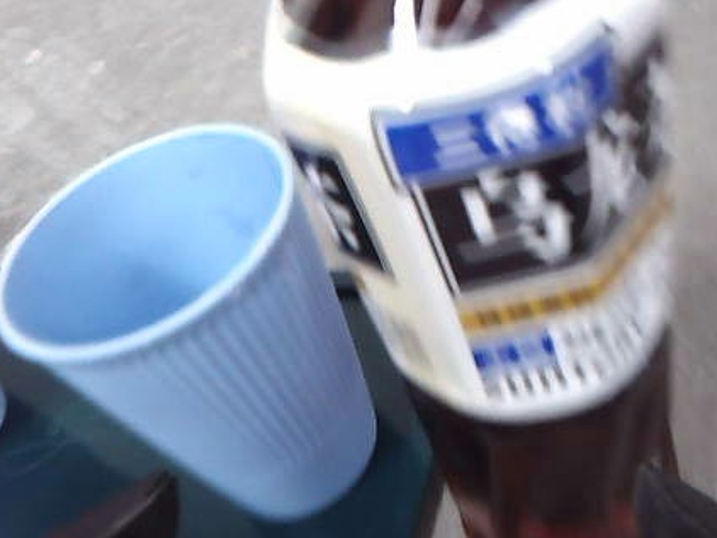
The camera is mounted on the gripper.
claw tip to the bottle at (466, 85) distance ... 6.4 centimetres
